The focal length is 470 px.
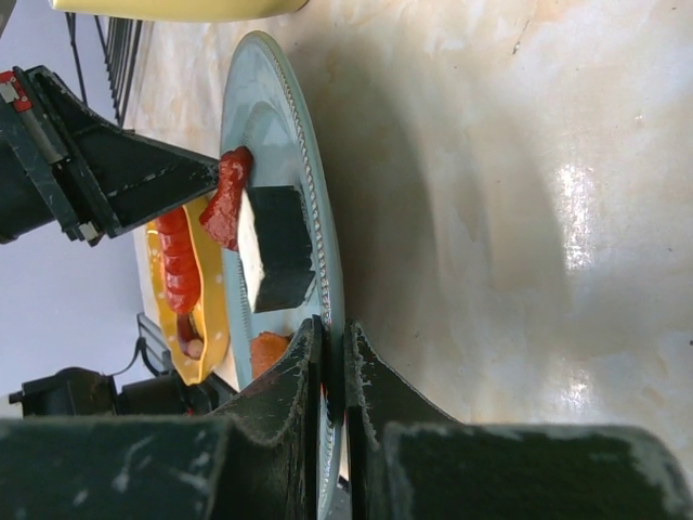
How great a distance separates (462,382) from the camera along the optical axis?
0.166 metres

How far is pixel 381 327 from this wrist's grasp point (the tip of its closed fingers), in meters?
0.057

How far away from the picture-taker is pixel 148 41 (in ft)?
1.545

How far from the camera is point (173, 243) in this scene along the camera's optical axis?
37.6 cm

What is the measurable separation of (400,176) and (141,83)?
46.1 centimetres

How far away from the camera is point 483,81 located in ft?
0.463

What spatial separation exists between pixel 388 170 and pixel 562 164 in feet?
0.243

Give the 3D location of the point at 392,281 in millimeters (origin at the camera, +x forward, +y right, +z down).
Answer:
(191, 19, 9)

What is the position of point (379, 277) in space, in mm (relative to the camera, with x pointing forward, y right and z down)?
(198, 14, 8)

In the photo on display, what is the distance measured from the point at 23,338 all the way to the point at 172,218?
474 millimetres

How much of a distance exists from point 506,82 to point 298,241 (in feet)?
0.291

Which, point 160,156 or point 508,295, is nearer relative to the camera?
point 508,295

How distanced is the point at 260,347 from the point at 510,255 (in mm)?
149

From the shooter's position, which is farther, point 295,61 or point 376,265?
point 295,61

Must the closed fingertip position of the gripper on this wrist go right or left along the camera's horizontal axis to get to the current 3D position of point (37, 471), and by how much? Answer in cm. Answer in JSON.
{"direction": "left", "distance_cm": 1.8}

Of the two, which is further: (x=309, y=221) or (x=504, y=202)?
(x=309, y=221)

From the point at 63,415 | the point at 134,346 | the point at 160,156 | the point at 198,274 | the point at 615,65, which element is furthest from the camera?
the point at 134,346

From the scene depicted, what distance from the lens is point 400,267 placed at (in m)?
0.186

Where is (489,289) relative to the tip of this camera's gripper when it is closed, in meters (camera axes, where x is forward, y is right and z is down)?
(0.001, 0.049, -0.012)

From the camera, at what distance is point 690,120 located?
9.8 cm

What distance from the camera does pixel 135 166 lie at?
29.0 centimetres

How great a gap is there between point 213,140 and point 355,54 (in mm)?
187

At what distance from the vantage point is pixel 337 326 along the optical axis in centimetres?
12.6

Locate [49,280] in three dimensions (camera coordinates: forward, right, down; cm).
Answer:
(68.8, -43.9, 3.0)

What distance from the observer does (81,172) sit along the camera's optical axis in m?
0.269

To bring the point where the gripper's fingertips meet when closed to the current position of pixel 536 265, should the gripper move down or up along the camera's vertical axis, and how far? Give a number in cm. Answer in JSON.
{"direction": "up", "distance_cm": 2.0}

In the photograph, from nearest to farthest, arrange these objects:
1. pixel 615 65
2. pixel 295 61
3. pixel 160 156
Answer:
pixel 615 65
pixel 295 61
pixel 160 156
